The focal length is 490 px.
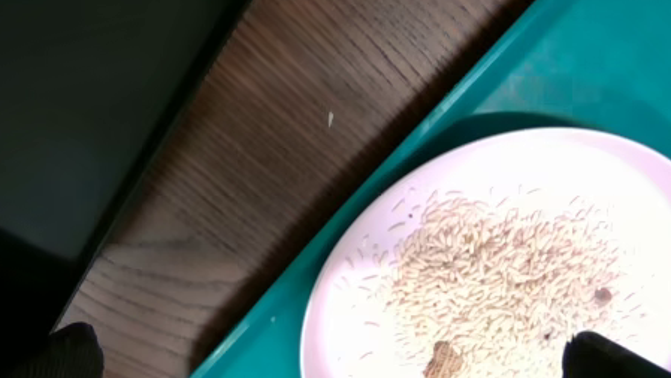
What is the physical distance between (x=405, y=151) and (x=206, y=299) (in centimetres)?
10.7

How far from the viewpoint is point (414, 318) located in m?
0.212

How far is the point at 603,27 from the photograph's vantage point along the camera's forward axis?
184 millimetres

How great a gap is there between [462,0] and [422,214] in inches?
3.30

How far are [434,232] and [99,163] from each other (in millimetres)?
136

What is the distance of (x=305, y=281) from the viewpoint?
0.199 m

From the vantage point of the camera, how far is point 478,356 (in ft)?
0.719

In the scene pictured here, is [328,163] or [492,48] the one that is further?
[328,163]

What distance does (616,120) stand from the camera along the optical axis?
196mm

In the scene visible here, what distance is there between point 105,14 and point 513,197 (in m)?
0.171

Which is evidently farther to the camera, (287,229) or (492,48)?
(287,229)

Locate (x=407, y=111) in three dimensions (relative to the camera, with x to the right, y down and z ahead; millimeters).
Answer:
(28, -31, 192)

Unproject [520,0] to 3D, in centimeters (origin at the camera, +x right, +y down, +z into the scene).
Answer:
(7.0, -7.1, 18.2)

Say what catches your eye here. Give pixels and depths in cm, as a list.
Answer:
- glossy round plate [664, 208]: 20.1 cm

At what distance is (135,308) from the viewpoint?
8.27 inches

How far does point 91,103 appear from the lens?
0.182 metres

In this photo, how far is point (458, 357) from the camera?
0.719 feet

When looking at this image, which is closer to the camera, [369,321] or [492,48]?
[492,48]
